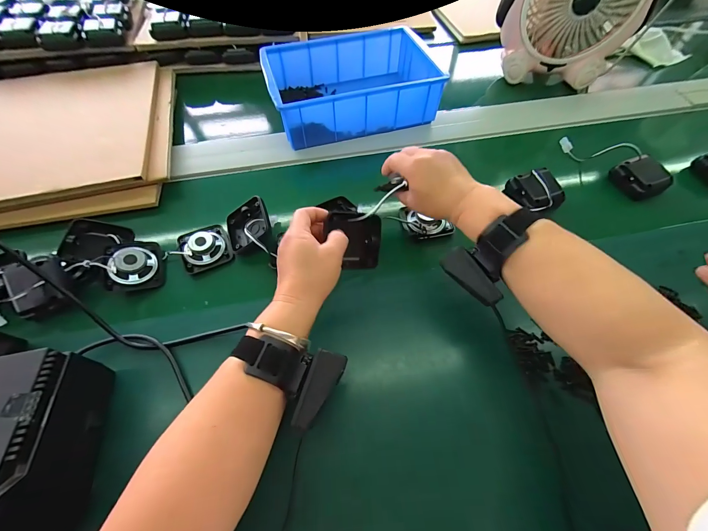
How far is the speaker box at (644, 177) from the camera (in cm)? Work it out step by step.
Opposite edges: (618, 189), (663, 166)
Actual size ≈ 8.1 cm
Size in the image = √((663 − 618)² + (189 − 166)²) = 51 px
Focal length ≈ 300 px
Distance = focal length × actual size / size in the image = 300 × 8.1 / 51 = 47.6 cm
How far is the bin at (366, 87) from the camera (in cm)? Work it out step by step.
Opposite edges: (275, 108), (446, 74)
Actual size ≈ 32.5 cm
Size in the image = √((446 − 275)² + (108 − 74)²) = 174 px
Distance = focal length × actual size / size in the image = 300 × 32.5 / 174 = 56.0 cm
